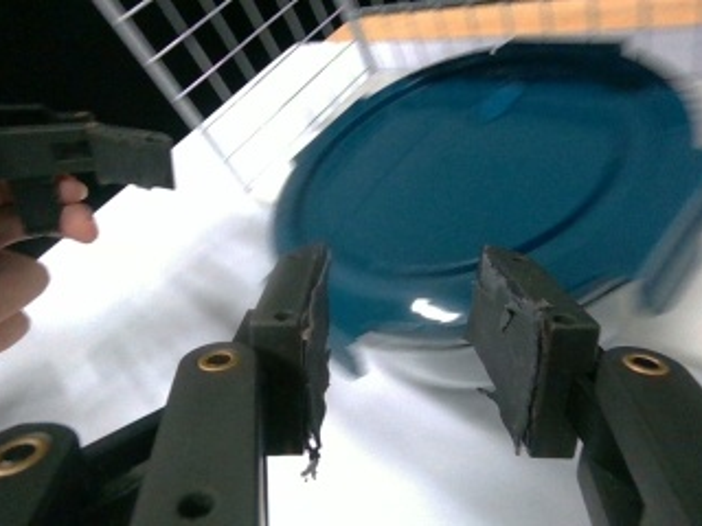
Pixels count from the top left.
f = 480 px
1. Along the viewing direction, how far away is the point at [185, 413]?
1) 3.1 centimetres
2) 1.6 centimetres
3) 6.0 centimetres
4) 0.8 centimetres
3
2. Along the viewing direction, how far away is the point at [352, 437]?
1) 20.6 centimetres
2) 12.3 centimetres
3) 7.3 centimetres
1
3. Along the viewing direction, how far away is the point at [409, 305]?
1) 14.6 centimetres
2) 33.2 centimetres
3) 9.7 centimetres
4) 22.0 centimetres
1
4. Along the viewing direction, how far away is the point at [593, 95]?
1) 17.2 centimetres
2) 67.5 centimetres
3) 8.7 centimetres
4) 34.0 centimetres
1
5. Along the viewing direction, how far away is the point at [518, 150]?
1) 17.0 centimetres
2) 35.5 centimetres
1
